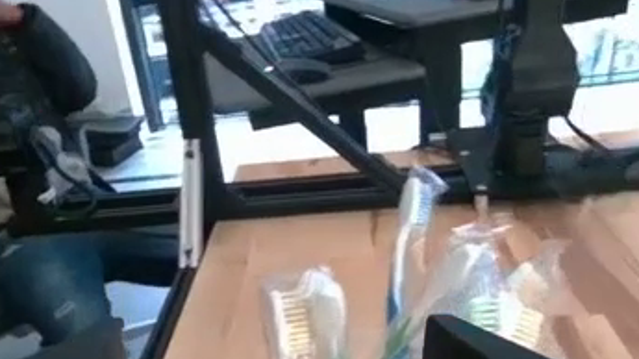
Looking through the camera, pixel (482, 211) is about 69 cm away.
Of the two, pixel (284, 237) and pixel (356, 0), the one nearest the camera is pixel (284, 237).
The distance from the camera to pixel (86, 321) is 111 cm.
Relative to the camera, pixel (360, 176) sits at a depth of 75 cm.
Looking at pixel (456, 254) and pixel (219, 184), the camera sits closer to pixel (456, 254).
